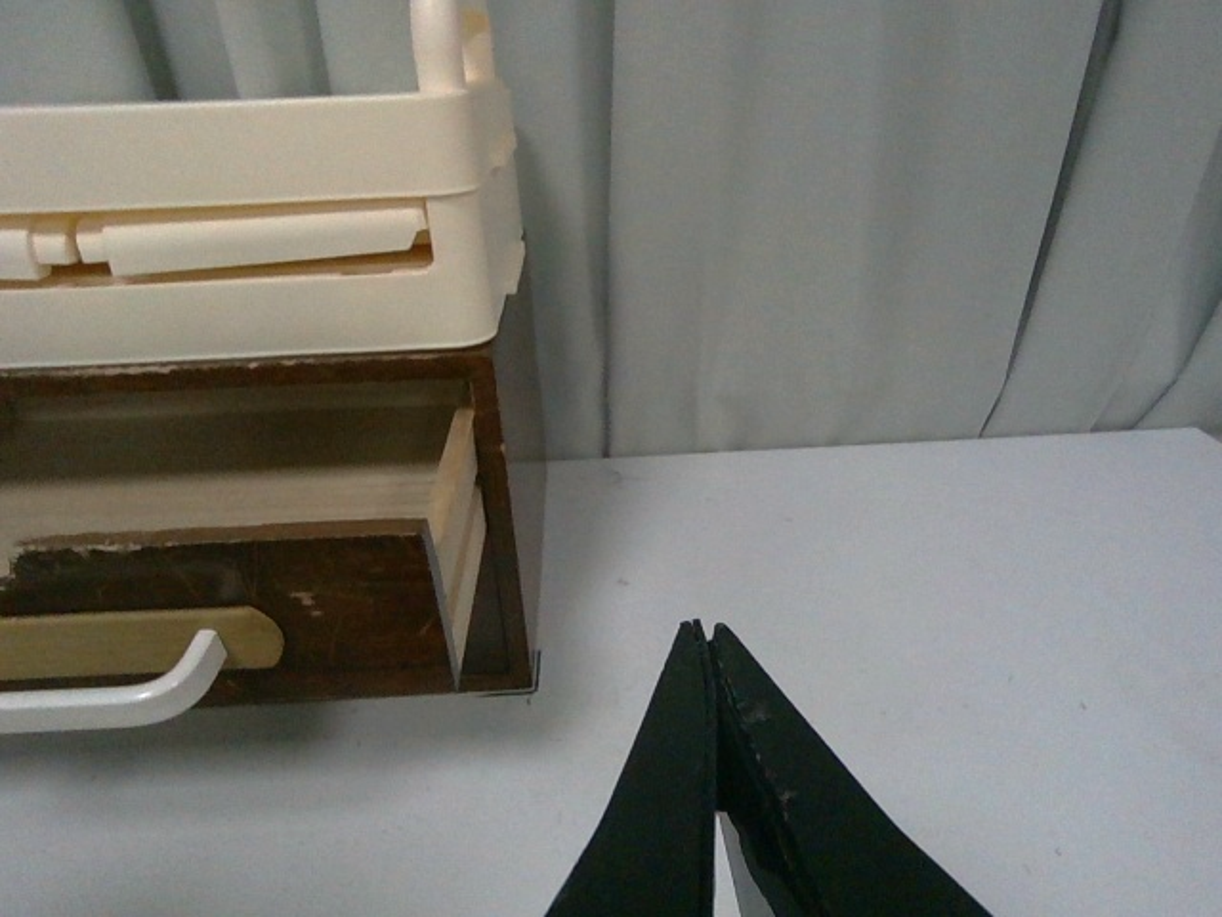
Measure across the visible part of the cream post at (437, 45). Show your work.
True span ≈ 1.9 cm
Endpoints: (413, 47), (459, 45)
Apparent span = √((459 - 413)² + (47 - 45)²) = 46 px
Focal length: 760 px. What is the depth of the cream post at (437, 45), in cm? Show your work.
Distance = focal length × true span / apparent span = 760 × 1.9 / 46 = 31.4 cm
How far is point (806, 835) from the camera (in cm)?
6.4
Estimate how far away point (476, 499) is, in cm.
36.6
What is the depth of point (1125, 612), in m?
0.517
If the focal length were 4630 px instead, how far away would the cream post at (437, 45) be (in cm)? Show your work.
Distance = focal length × true span / apparent span = 4630 × 1.9 / 46 = 191.2 cm
